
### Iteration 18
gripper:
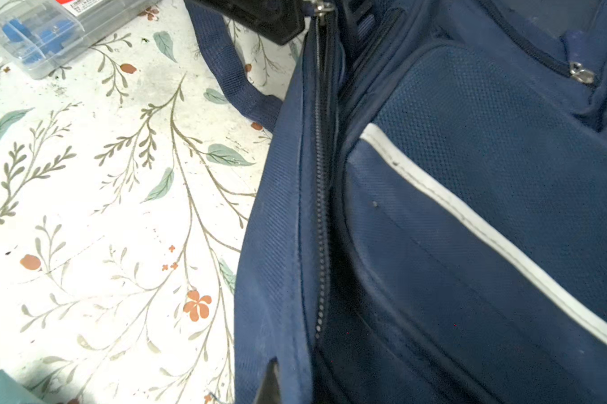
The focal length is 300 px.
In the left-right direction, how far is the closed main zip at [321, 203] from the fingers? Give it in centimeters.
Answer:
Should be 1.0 cm to the right.

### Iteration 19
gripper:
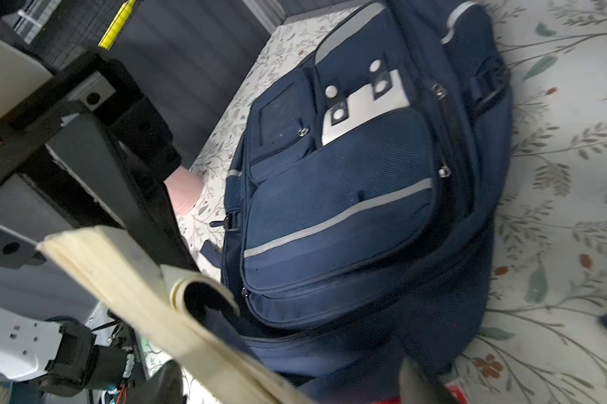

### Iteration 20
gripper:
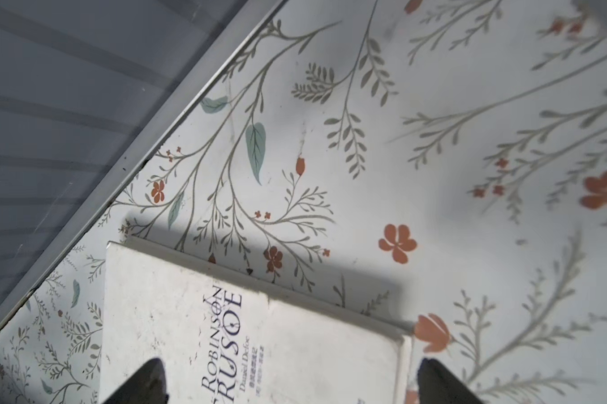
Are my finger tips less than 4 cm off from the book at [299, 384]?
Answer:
No
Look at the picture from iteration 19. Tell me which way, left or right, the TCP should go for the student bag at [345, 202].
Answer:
Hmm, right.
